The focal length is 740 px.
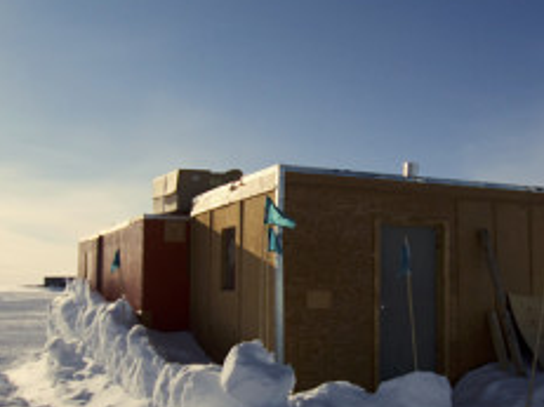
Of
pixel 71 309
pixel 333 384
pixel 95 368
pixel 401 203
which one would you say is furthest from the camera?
pixel 71 309

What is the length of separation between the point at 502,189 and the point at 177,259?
20.7ft

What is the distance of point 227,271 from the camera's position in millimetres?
12511

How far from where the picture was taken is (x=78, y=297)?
58.5 ft

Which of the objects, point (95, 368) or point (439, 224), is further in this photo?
point (95, 368)

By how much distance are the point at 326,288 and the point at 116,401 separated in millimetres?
3349

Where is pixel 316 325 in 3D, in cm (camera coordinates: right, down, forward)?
(64, 170, 1010)

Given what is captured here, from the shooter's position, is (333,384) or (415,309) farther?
(415,309)

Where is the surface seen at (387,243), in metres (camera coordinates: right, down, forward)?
(1.71, 0.61, 10.69)

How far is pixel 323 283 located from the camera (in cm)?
1021

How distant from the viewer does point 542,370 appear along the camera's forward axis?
1073cm

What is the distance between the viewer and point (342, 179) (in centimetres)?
1045

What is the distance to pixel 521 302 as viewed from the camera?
36.2 ft

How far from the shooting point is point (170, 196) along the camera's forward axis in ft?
51.0

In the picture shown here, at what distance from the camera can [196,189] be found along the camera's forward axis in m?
15.3

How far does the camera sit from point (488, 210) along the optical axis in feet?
37.1

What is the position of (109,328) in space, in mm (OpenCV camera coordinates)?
(-2784, 2221, 13352)

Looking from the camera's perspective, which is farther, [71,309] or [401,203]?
[71,309]

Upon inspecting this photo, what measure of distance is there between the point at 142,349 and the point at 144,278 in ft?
9.34

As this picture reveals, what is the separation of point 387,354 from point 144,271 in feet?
17.6

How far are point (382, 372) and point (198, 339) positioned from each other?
4286 millimetres

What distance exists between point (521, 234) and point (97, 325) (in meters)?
7.89

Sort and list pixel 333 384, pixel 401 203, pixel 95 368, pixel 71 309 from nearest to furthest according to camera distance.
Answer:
pixel 333 384 → pixel 401 203 → pixel 95 368 → pixel 71 309
